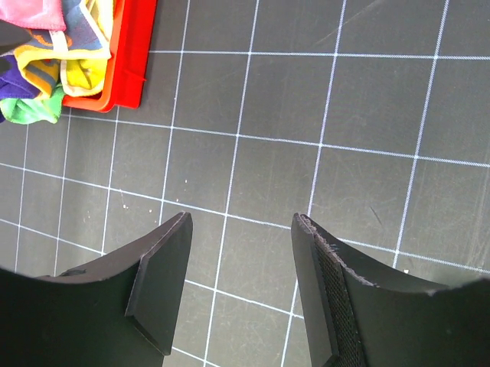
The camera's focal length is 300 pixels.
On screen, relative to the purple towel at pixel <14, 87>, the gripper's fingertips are lower.
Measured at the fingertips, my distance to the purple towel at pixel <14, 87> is 0.420 metres.
